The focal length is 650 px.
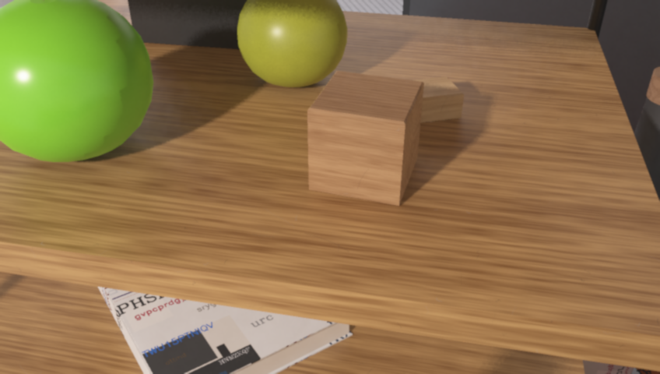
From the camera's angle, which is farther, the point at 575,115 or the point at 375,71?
the point at 375,71

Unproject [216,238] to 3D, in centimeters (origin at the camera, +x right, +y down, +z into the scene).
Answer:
(-4.8, 2.2, 27.5)

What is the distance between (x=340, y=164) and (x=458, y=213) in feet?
0.189

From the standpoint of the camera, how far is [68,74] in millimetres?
279

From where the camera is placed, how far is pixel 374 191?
0.963 feet

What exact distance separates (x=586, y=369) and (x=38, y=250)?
44.3cm

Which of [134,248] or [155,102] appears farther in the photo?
[155,102]

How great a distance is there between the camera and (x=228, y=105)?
37.8cm

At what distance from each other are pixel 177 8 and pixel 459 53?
0.195m

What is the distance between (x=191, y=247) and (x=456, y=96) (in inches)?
6.74

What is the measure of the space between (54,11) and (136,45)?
0.126 ft

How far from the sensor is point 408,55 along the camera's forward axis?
44.1cm

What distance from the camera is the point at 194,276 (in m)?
0.261

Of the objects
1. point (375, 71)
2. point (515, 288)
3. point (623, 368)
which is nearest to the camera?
point (515, 288)

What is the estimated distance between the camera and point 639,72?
0.676 m

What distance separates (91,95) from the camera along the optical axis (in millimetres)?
285

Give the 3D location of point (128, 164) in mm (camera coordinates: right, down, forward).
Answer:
(-101, -12, 325)

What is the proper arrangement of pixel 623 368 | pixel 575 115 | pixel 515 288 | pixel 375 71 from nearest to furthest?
pixel 515 288 < pixel 575 115 < pixel 375 71 < pixel 623 368

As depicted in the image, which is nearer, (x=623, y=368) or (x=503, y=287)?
(x=503, y=287)

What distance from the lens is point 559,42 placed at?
0.462 metres

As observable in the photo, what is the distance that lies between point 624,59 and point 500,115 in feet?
1.328

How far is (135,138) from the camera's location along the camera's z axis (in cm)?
34.6

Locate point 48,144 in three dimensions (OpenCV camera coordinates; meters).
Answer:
(-0.127, -0.019, 0.292)
